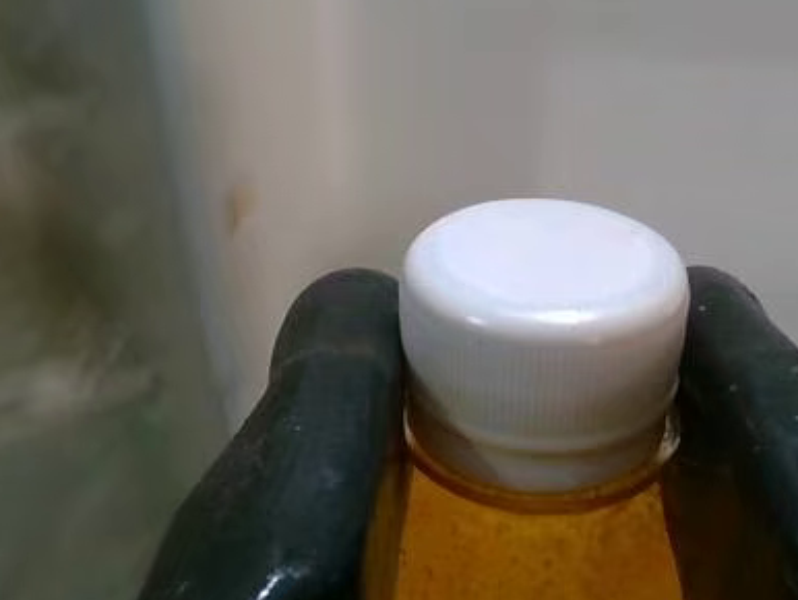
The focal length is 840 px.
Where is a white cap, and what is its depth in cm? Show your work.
Pixel: (542, 303)
Opposite edges: (402, 327), (685, 327)
Size in the image = 685 - 402 = 283 px
True size ~ 2.6 cm
Depth = focal length * true size / size in the image = 840 * 2.6 / 283 = 7.7 cm
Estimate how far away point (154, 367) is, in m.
0.470
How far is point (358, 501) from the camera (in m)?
0.061
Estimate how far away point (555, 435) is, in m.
0.075
